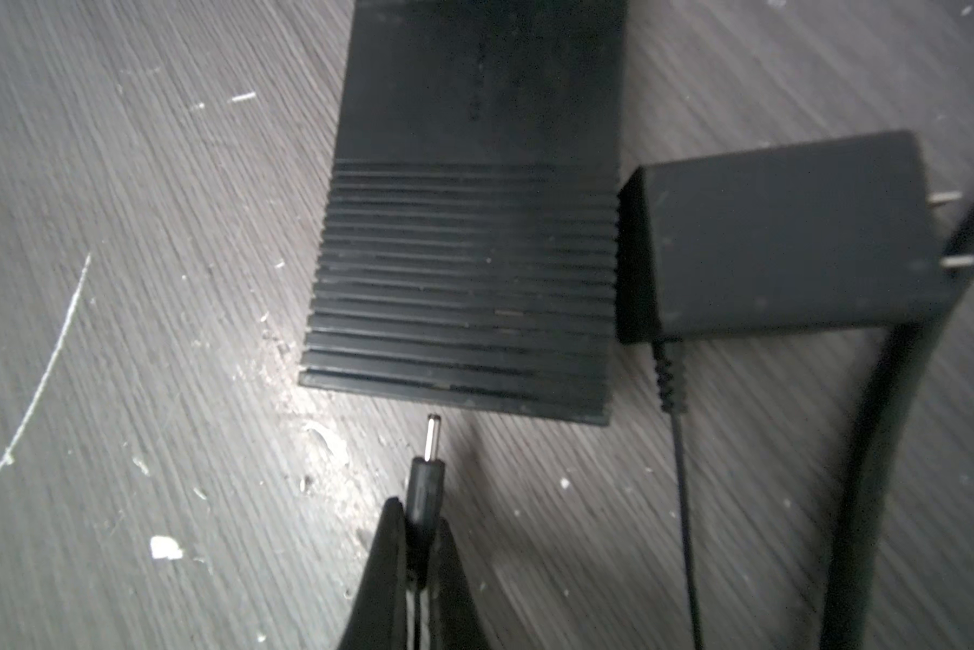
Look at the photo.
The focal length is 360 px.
Q: In a coordinate system for this image where y increases upward, would the switch get a higher y value than the black barrel plug?
A: yes
Q: Suppose the wrist-camera picture is spun 180 degrees. Of the black power adapter or the black barrel plug, which ends up closer to the image's bottom?
A: the black power adapter
Q: If this photo were rotated 180 degrees, would the black power adapter end up left of centre?
A: yes
Q: If each half of the frame held a separate inventory, which half's inventory, right or left, would be missing the black power adapter?
A: left
